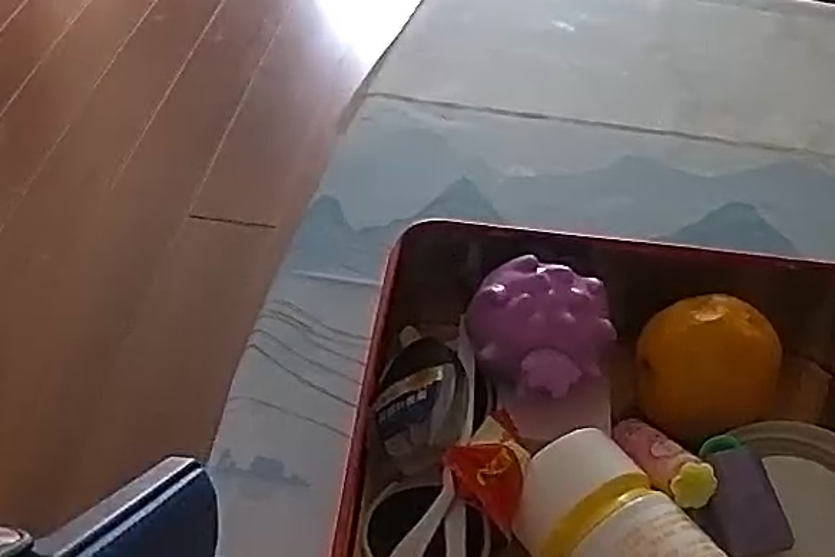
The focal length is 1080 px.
How wide is the purple knobbly toy where the fingers would close on it? Answer in a sentence.
=> A grasp on the purple knobbly toy requires a jaw opening of about 48 millimetres.
